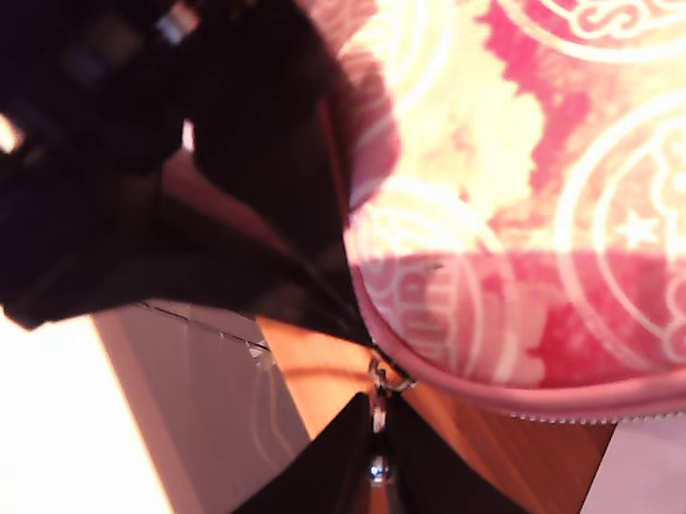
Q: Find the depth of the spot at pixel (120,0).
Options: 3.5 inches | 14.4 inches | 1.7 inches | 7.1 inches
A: 3.5 inches
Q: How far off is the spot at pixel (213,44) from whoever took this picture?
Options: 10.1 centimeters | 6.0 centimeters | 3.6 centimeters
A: 10.1 centimeters
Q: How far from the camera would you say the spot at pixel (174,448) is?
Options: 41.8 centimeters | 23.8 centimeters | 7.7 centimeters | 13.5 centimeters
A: 23.8 centimeters
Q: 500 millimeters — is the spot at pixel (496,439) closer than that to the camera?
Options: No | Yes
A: Yes
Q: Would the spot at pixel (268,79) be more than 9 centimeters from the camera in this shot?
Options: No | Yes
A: Yes
